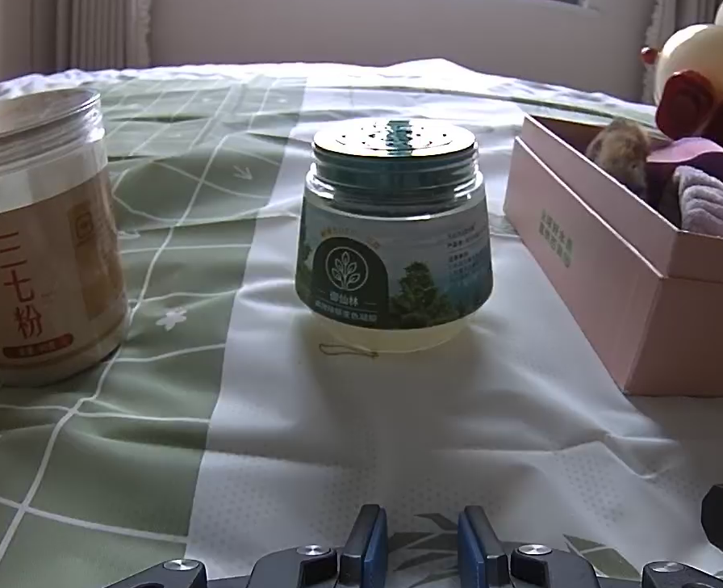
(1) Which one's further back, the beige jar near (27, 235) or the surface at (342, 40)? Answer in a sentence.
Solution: As for the beige jar near (27, 235) and the surface at (342, 40), the farther away is the surface at (342, 40).
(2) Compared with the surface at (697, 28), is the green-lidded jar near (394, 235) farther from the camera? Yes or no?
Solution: no
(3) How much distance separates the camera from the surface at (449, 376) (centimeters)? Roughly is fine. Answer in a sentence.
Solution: Relative to the camera, the surface at (449, 376) sits at a depth of 22 centimeters.
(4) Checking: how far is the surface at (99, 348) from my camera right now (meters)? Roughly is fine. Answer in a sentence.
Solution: The range from the camera to the surface at (99, 348) is 0.23 meters.
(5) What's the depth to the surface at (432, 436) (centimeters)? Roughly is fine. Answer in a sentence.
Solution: In this image, the depth of the surface at (432, 436) is roughly 19 centimeters.
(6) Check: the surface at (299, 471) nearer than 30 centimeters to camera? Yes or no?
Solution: yes
